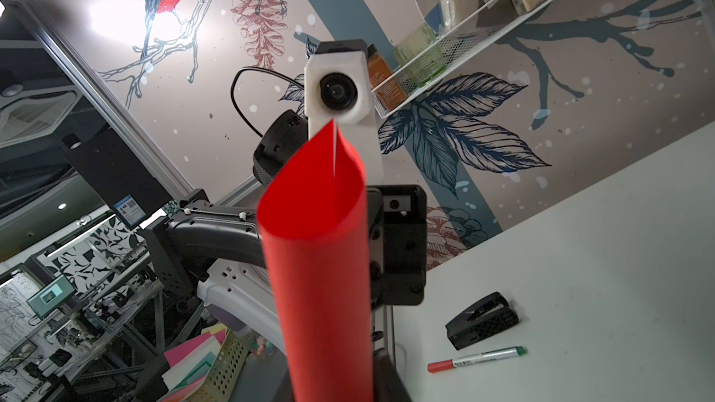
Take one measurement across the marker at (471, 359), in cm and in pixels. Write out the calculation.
Actual size ≈ 14.4 cm
Edge pixels: (427, 368), (526, 349)
Size in pixels = √((526 - 427)² + (368 - 349)²) = 101 px
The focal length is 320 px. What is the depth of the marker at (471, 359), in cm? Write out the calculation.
Depth = focal length × actual size / size in pixels = 320 × 14.4 / 101 = 45.6 cm
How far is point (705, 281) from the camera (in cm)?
37.0
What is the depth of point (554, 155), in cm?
65.8
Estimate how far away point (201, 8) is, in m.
0.644
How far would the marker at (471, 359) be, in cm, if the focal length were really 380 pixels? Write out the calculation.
Depth = focal length × actual size / size in pixels = 380 × 14.4 / 101 = 54.2 cm
